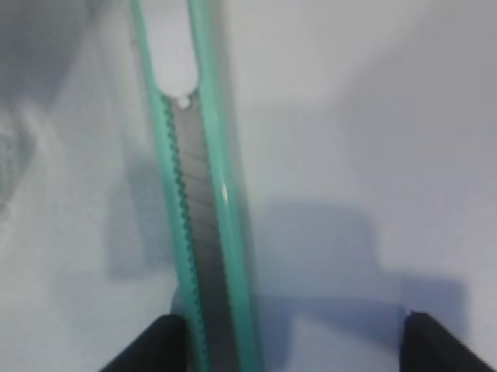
<question>Could you tell me the side and height adjustment to line the gripper up with the teal plastic utility knife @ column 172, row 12 in cm? No need to be exact.</question>
<answer>3 centimetres left and 7 centimetres up</answer>
<question>Give the depth of the teal plastic utility knife relative to the camera. (Unit: cm) No need to be exact.</question>
<answer>11 centimetres</answer>
